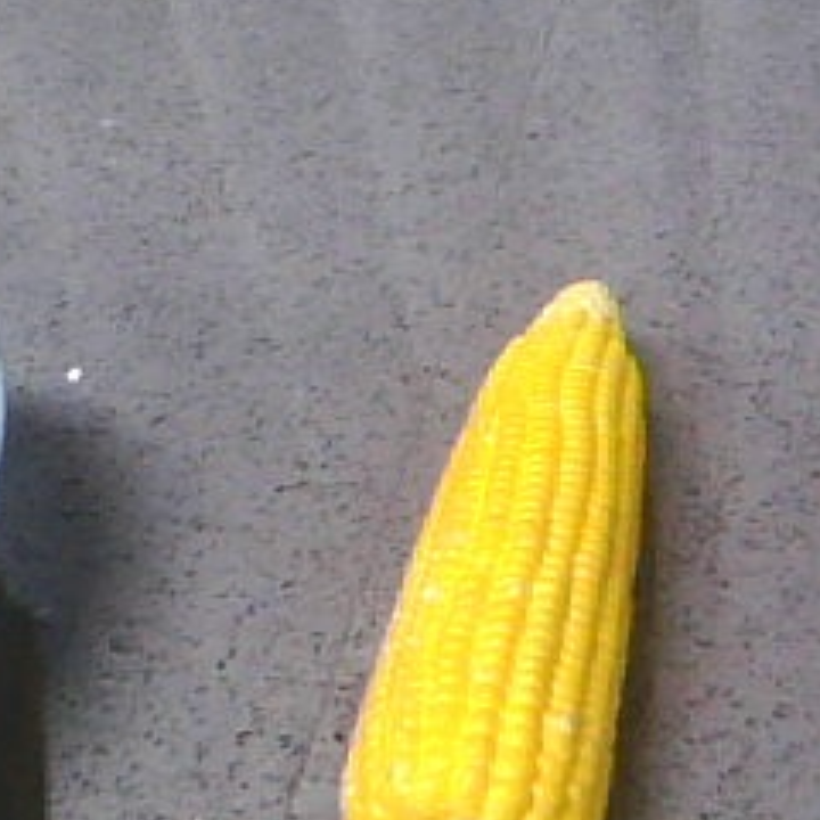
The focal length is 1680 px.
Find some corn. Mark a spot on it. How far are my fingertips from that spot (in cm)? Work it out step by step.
Where the fingertips would meet: at (586, 671), depth ~ 11.7 cm
Corn: at (480, 753), depth ~ 31.1 cm
Ahead = object depth - fingertip depth = 31.1 - 11.7 = 19.4 cm
Right of the fingertips ~ -1.5 cm
Down from the fingertips ~ 6.8 cm
Total distance = sqrt(ahead**2 + right**2 + down**2) = sqrt(19.4**2 + (-1.5)**2 + 6.8**2) = 20.6 cm
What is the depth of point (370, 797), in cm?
31.3
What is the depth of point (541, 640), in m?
0.331
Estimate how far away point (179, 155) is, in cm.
58.9
